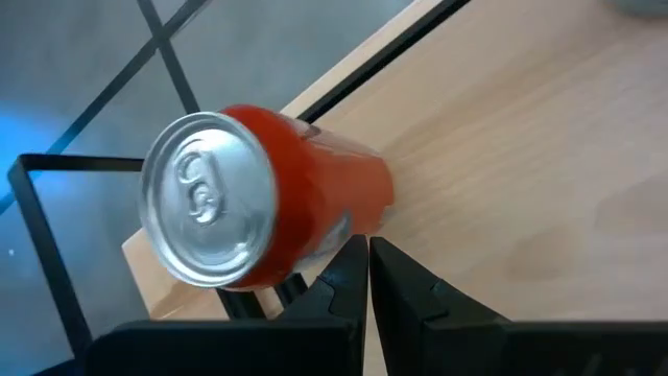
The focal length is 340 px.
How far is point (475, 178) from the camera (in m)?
0.187
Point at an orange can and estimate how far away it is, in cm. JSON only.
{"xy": [263, 188], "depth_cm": 9.6}
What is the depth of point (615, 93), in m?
0.162
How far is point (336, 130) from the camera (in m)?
0.220
